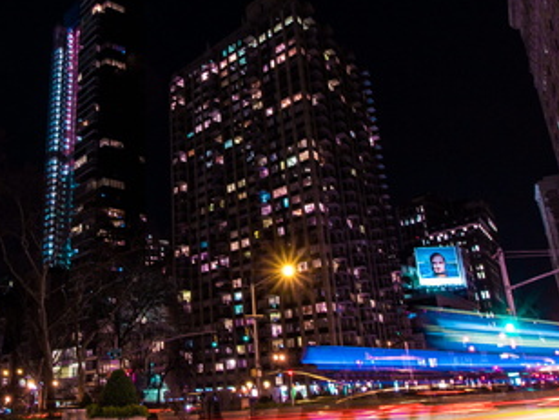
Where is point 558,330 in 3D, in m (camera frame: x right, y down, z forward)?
(34.46, 14.99, 76.66)

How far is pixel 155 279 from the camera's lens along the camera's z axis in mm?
52286

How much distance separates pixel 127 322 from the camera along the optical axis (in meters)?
53.4

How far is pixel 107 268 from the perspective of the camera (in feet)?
123

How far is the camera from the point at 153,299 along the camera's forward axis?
52773 millimetres

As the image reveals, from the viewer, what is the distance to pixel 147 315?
6180 centimetres

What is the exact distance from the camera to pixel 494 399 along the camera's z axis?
39.6 m

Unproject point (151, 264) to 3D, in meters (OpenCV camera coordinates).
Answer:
(-14.62, 5.97, 59.68)

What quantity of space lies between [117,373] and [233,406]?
47.7ft

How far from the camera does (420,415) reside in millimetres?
26858

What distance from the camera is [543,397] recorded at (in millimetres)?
40471

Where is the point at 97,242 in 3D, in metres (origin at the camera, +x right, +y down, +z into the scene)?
(-15.26, 2.66, 43.52)

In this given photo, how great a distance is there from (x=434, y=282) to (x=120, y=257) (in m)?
23.5

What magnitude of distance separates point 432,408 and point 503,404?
766 cm

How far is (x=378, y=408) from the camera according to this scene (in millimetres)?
33701
